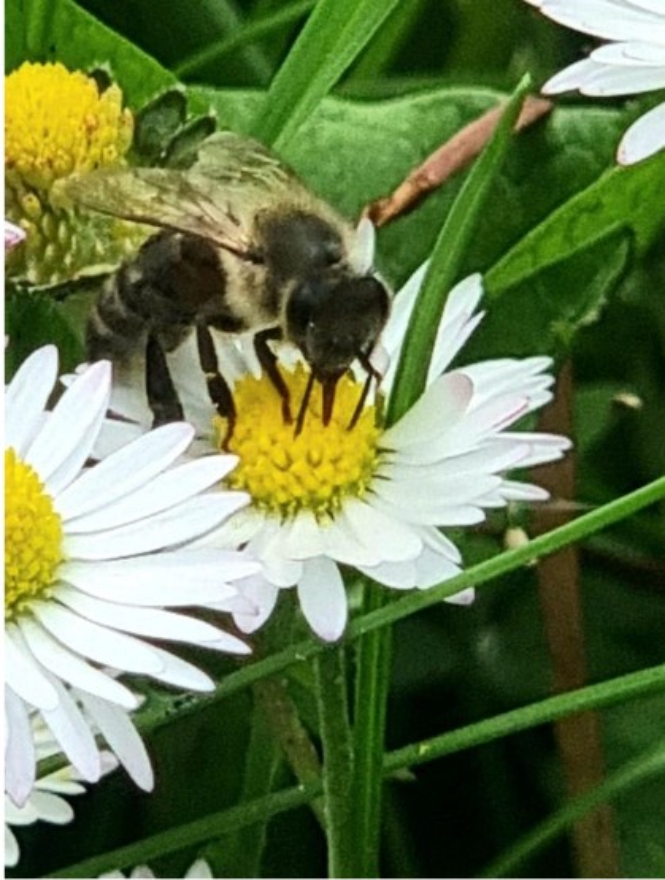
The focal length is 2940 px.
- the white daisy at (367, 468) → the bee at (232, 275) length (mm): 9
